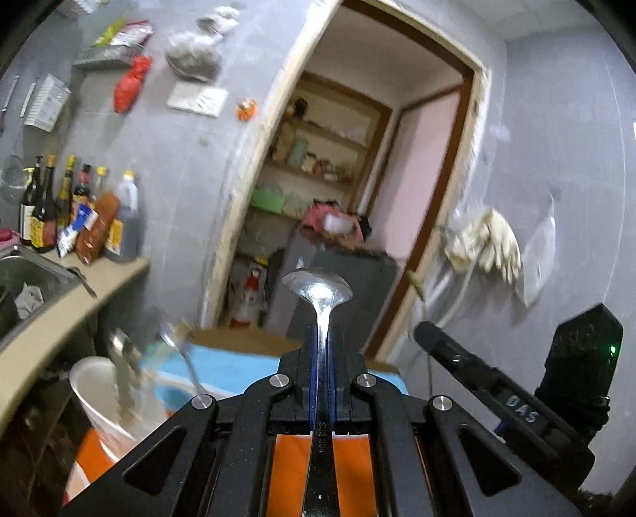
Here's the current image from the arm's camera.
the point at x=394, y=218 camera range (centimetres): 152.1
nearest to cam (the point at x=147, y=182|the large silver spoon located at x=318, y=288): large silver spoon located at x=318, y=288
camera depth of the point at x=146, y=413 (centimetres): 15.7
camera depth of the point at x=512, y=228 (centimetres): 66.3
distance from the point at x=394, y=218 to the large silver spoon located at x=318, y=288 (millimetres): 1496
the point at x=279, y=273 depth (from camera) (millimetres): 1559
